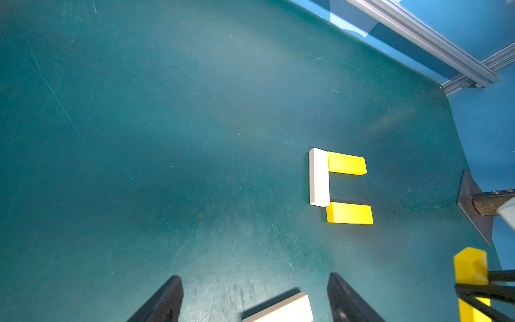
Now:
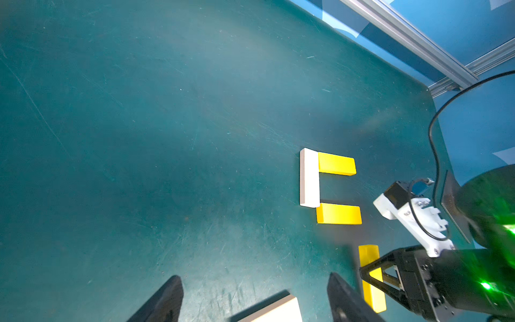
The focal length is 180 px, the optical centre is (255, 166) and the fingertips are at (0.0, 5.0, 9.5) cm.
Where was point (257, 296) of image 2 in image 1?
[268, 292]
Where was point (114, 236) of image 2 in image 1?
[133, 231]
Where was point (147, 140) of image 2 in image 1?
[164, 141]
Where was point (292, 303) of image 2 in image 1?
[302, 301]
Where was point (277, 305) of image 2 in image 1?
[287, 302]
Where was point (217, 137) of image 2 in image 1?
[228, 138]
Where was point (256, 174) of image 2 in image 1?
[266, 174]
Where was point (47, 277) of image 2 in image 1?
[75, 268]
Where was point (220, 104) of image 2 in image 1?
[230, 107]
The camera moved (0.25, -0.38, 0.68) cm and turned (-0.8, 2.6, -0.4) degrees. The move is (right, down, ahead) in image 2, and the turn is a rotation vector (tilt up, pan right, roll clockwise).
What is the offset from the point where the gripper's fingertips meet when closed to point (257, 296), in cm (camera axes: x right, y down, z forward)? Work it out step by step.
Same point in image 1: (268, 292)
Lens distortion: small
Corrected for the turn = (268, 292) rotated by (0.8, -2.6, 0.4) degrees = (259, 288)
Shift in y = 288 - 296 = -8 px, too small to triangulate
Estimated depth ≈ 22.0 cm
Right of the camera ≈ 0.2 cm
Down from the camera ≈ 14.8 cm
From the fingertips = (right, down, depth) - fingertips = (0.2, 14.8, 22.0) - (0.0, 5.0, 9.5) = (0.2, 9.8, 12.5) cm
Between the fingers? no
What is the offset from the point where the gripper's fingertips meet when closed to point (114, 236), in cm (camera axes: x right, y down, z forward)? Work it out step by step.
Same point in image 1: (133, 231)
Lens distortion: small
Corrected for the turn = (133, 231) rotated by (0.8, -2.6, 0.4) degrees = (121, 229)
Shift in x = 121 - 114 = 7 px, too small to triangulate
Estimated depth ≈ 17.6 cm
Right of the camera ≈ -13.8 cm
Down from the camera ≈ 6.4 cm
From the fingertips = (right, down, depth) - fingertips = (-13.8, 6.4, 17.6) - (0.0, 5.0, 9.5) = (-13.8, 1.4, 8.1) cm
Between the fingers? no
